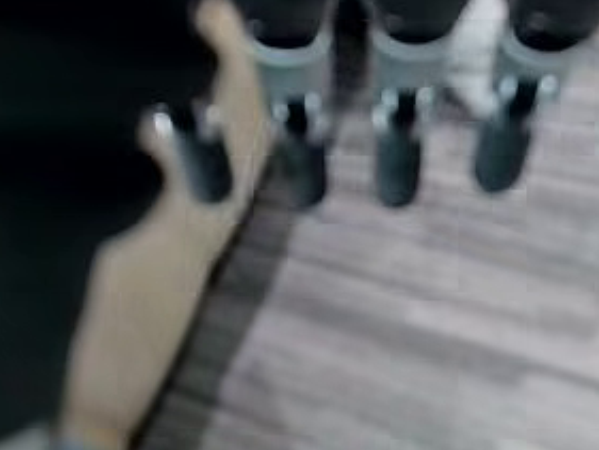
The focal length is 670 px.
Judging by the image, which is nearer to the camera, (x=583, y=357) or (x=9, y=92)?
(x=9, y=92)

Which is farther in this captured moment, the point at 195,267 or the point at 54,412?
the point at 195,267

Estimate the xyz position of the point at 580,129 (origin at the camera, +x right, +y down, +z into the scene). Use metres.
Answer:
(0.291, -0.099, 0.686)

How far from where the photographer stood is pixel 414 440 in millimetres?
609

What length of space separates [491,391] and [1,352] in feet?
1.903

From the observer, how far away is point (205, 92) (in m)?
0.077

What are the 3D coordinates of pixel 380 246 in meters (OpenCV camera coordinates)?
(0.088, 0.023, 0.719)

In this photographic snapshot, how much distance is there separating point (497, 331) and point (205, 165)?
0.516m

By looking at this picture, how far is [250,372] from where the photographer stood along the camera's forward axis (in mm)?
720

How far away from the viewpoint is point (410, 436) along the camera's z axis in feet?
2.009

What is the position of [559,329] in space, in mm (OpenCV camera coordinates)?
(241, 96, 599)

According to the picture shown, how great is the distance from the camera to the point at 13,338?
0.077m

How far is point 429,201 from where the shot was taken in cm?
71.8

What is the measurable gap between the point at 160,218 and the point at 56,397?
2.130 ft

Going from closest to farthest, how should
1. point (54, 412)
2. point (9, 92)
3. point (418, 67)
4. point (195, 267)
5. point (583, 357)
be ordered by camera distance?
1. point (9, 92)
2. point (54, 412)
3. point (418, 67)
4. point (583, 357)
5. point (195, 267)

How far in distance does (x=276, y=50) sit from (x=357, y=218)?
607 millimetres

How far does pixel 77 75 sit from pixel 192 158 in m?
0.097

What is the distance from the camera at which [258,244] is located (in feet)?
2.585

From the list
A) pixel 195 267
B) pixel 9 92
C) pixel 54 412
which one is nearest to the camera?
pixel 9 92

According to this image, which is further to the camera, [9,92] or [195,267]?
[195,267]

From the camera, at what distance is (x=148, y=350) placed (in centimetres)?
72.7

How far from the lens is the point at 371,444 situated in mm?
625

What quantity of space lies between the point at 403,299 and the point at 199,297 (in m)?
0.247
